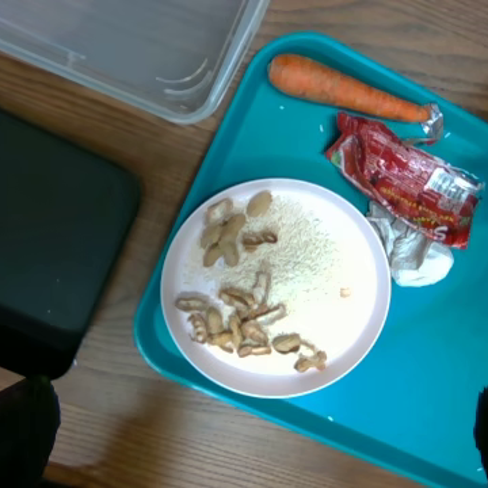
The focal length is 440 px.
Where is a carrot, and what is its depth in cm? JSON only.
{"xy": [304, 79], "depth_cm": 31.9}
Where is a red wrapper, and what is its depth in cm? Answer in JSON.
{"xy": [424, 190], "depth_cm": 35.2}
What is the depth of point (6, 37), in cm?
32.7
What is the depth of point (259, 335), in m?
0.373
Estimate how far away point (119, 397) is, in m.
0.394
